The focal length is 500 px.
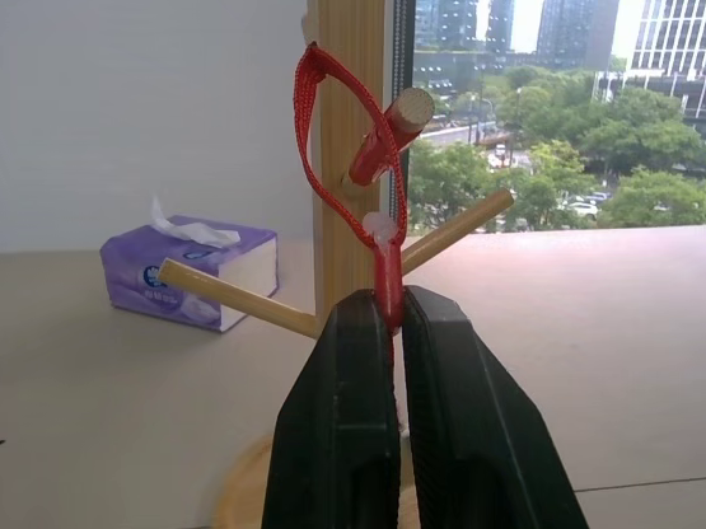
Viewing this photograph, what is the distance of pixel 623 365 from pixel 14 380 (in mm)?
459

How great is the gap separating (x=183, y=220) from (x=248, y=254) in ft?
0.310

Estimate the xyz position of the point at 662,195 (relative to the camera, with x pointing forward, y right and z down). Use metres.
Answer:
(1.219, 0.749, -0.169)

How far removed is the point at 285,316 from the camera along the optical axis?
18.1 centimetres

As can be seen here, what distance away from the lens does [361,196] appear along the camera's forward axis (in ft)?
0.547

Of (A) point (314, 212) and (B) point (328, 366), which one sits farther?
(A) point (314, 212)

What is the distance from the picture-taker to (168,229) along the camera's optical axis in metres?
0.407

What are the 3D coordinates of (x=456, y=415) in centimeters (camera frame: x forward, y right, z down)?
(6.5, 1.3, 2.0)

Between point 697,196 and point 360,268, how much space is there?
1347 mm

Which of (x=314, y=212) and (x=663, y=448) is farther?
(x=663, y=448)

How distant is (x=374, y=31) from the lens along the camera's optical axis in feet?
0.499

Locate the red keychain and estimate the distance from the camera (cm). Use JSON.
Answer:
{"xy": [342, 154], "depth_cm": 16.3}

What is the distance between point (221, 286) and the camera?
0.172 m

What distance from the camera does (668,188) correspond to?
1213mm

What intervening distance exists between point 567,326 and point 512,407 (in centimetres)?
42.1

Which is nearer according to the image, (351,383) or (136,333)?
(351,383)

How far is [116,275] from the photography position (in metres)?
0.426

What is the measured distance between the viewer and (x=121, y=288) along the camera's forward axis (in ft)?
1.416
